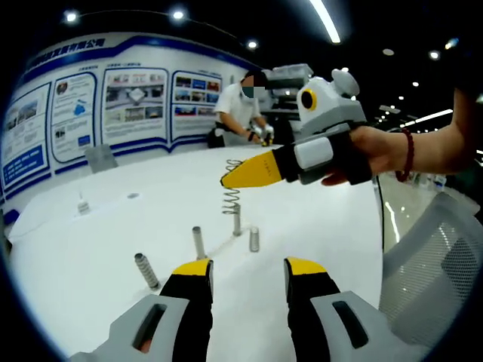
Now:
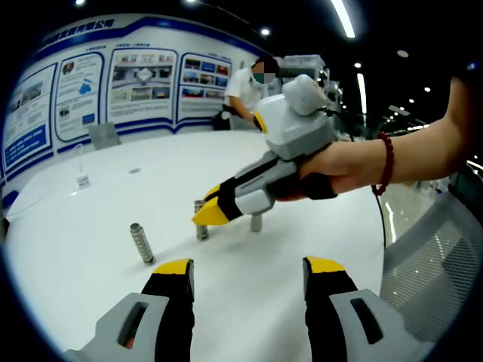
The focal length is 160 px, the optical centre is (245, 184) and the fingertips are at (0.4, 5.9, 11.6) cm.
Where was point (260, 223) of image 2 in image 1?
[258, 242]
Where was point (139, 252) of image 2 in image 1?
[145, 279]
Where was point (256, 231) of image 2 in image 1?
[255, 251]
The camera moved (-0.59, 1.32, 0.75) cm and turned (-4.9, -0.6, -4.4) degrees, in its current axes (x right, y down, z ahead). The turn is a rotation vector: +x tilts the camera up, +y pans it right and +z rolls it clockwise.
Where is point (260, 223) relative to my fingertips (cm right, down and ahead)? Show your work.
Match in image 1: (258, 242)
Lens distortion: small
With the camera's turn undone = (258, 242) rotated by (4.9, 0.6, 4.4) degrees = (255, 228)
Parallax in x = 255 − 260 = -5 px, too small to triangulate
Estimated depth ≈ 24.2 cm
Right of the camera = (x − centre x) × depth ÷ focal length = (260 − 245) × 24.2 ÷ 160 = 2.3 cm
Down from the camera = (y − centre y) × depth ÷ focal length = (223 − 184) × 24.2 ÷ 160 = 5.9 cm
From the fingertips = (right, down, depth) − fingertips = (2.3, 5.9, 24.2) − (0.4, 5.9, 11.6) = (1.9, 0.0, 12.6) cm
Between the fingers? no
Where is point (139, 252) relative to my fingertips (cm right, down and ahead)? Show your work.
Match in image 1: (145, 279)
Lens distortion: too large to triangulate
Estimated depth ≈ 14.2 cm
Right of the camera ≈ -12.0 cm
Down from the camera ≈ 7.7 cm
From the fingertips = (right, down, depth) − fingertips = (-12.0, 7.7, 14.2) − (0.4, 5.9, 11.6) = (-12.4, 1.8, 2.6) cm
Between the fingers? no
